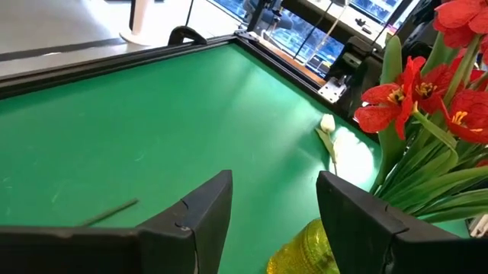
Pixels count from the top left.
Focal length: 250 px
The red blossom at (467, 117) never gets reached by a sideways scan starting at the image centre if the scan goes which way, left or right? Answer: left
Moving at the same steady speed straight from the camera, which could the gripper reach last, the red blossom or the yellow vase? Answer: the yellow vase
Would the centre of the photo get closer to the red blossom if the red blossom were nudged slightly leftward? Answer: yes
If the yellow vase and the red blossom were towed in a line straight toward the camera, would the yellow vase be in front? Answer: no
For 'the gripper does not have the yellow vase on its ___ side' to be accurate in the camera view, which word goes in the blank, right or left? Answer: left
